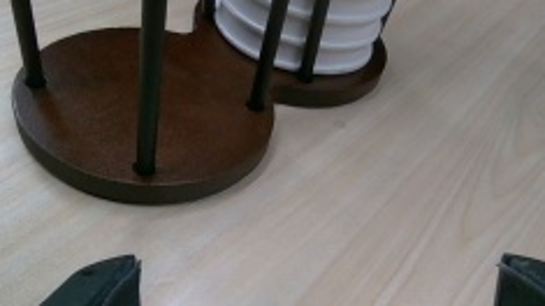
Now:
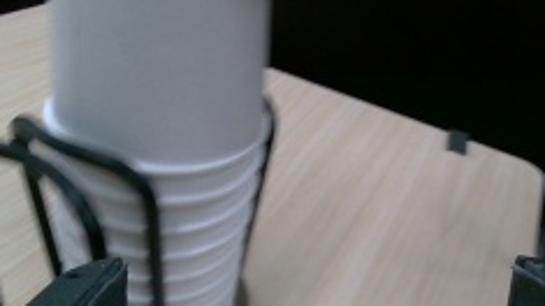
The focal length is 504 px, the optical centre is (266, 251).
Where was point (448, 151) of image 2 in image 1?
out of view
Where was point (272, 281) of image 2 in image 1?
[407, 56]
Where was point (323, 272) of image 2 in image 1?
[459, 60]
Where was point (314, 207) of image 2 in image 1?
[450, 10]
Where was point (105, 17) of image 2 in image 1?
out of view
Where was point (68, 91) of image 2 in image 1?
out of view
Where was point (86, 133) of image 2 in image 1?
out of view
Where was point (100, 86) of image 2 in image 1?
out of view
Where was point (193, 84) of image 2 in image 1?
out of view
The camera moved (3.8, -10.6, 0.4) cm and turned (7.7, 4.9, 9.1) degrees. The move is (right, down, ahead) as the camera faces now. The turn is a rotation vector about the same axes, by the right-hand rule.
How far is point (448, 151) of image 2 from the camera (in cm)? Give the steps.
Match in image 1: out of view, so can't triangulate
Depth ~ 49.0 cm
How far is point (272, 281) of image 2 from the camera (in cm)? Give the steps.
Match in image 1: (407, 56)
Lens distortion: small
With the camera's turn undone = (407, 56) rotated by (-7.7, -4.9, -9.1) degrees = (331, 118)
Shift in y = 118 - 281 = -163 px
Pixels from centre = 118 - 251 = -133 px
Depth = (focal length * move down - pixels from centre * move ahead) / shift = (504 * (-10.6) - (-133) * 0.4) / (-163) = (-5342.4 - (-53.2)) / (-163) = -5289.2 / (-163) = 32.4 cm
